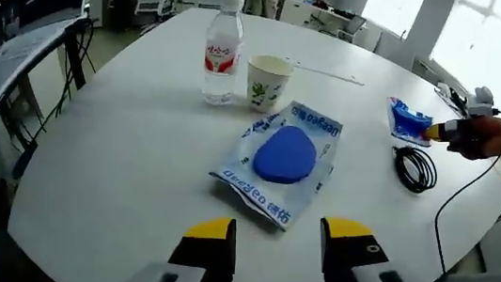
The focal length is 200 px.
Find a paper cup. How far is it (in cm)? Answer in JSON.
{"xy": [269, 72], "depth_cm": 28.0}
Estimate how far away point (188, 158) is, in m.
0.235
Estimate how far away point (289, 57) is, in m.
0.567
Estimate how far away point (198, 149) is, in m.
0.248
